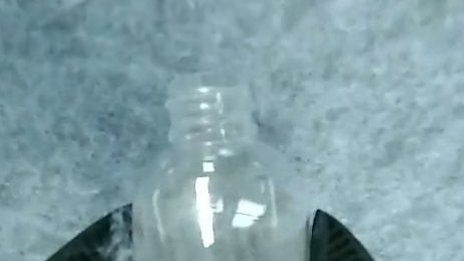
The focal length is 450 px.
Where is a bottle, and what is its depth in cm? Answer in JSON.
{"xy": [221, 233], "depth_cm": 12.1}
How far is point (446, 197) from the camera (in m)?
0.131
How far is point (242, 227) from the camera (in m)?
0.120
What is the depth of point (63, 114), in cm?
11.9
